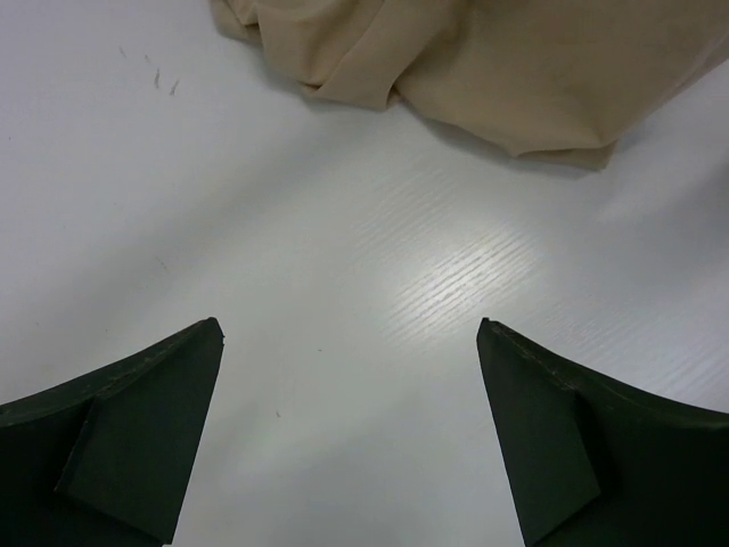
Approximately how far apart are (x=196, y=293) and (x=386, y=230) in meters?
0.140

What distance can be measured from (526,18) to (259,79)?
20.2 cm

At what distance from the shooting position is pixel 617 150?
1.070ft

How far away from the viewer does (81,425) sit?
77 mm

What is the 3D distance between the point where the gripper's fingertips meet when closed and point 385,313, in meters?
0.157

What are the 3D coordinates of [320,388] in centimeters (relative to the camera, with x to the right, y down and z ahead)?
(-3.2, 7.5, 29.5)

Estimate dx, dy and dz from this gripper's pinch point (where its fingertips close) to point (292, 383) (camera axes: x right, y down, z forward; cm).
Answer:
(-4.4, 5.4, 14.7)

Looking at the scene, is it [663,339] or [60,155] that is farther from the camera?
[60,155]

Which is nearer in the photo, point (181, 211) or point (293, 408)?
point (293, 408)

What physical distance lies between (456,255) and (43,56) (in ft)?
1.199

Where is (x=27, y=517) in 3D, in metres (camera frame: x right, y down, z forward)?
(-0.051, 0.037, 0.067)

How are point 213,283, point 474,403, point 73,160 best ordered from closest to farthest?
point 474,403
point 213,283
point 73,160

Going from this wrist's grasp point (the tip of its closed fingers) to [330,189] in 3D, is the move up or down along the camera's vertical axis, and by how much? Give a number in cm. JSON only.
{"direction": "up", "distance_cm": 8.0}

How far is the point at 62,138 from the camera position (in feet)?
1.118

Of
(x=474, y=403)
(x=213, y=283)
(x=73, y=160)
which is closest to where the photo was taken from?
(x=474, y=403)

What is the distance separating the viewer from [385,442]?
0.938ft

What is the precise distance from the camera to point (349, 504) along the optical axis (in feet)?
0.914

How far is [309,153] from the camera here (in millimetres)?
332

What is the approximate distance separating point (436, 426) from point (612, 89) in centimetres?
24.2

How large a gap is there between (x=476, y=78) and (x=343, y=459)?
0.276 metres

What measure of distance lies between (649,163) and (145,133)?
1.241 feet

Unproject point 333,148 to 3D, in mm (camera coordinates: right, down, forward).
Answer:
(-26, -93, 332)

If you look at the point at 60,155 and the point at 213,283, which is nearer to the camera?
the point at 213,283

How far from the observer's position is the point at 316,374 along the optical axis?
0.973 ft

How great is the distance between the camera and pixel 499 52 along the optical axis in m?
0.315

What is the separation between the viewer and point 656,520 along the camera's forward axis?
6.4 centimetres

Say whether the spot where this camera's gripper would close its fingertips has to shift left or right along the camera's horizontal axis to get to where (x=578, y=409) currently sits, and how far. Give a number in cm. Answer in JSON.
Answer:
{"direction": "right", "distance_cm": 4.5}
